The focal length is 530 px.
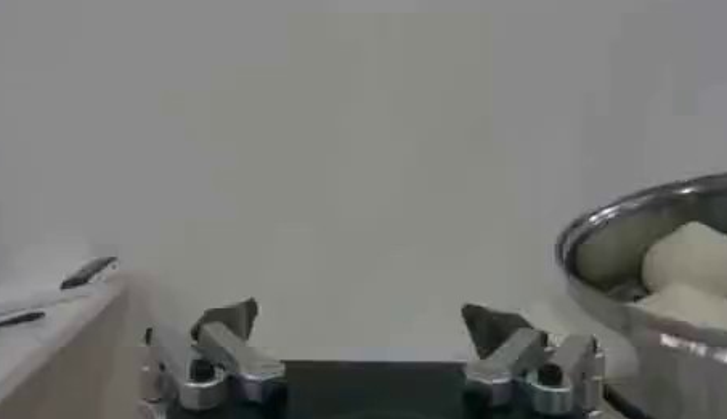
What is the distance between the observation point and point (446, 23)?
59.8 cm

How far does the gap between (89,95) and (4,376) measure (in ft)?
1.107

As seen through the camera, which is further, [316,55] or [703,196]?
[316,55]

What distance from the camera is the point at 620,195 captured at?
644 mm

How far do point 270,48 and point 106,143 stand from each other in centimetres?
23.8

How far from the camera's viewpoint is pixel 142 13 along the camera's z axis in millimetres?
602

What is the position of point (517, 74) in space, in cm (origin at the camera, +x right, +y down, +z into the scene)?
(17.6, -15.6, 61.1)

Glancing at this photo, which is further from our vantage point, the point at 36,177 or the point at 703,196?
the point at 36,177

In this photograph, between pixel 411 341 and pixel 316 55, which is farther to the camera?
pixel 411 341

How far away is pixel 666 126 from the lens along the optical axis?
61.9 cm

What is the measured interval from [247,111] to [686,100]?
50.5 centimetres

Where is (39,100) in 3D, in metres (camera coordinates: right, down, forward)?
(-0.403, -0.135, 0.626)

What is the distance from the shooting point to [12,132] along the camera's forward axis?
635 millimetres

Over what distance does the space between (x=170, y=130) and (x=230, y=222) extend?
0.443 feet

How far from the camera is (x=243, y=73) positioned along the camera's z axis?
618 millimetres

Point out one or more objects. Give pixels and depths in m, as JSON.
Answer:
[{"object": "steamer", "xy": [626, 225], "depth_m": 0.460}]

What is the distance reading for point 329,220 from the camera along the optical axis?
0.661 m

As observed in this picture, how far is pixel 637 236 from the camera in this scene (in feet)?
1.521
